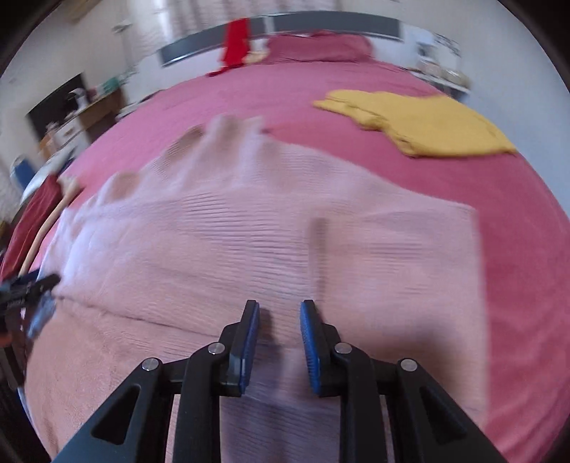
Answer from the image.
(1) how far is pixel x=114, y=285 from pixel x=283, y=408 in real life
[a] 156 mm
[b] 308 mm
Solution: a
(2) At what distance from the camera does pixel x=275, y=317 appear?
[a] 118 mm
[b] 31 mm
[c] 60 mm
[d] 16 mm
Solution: a
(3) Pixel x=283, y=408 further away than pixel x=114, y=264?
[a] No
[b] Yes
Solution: a
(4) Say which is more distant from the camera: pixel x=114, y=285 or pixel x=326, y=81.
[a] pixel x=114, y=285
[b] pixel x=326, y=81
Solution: b
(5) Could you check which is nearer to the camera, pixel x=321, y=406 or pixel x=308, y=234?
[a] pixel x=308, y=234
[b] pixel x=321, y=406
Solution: b
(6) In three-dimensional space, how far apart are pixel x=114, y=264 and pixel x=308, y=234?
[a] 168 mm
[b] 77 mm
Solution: a
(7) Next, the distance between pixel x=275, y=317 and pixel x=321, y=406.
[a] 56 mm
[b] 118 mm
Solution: a
